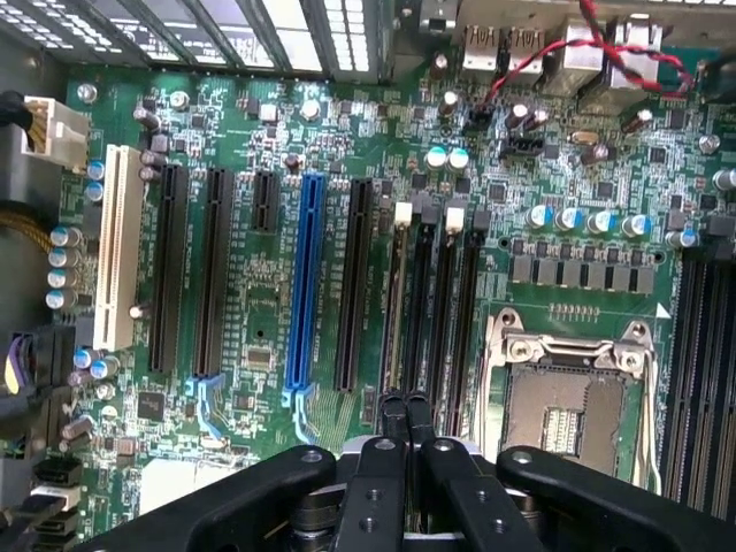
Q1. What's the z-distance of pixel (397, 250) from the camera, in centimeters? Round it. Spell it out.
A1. Nineteen centimetres.

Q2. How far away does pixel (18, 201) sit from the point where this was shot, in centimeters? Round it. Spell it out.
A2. Eighteen centimetres.

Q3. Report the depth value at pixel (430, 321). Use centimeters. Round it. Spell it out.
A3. Twenty centimetres.

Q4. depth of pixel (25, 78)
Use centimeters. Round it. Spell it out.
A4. Nineteen centimetres.

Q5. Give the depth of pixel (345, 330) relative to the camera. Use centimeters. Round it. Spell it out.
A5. Nineteen centimetres.

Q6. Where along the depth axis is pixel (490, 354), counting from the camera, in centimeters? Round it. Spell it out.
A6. Nineteen centimetres.

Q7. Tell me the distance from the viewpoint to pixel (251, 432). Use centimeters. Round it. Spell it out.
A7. Twenty centimetres.

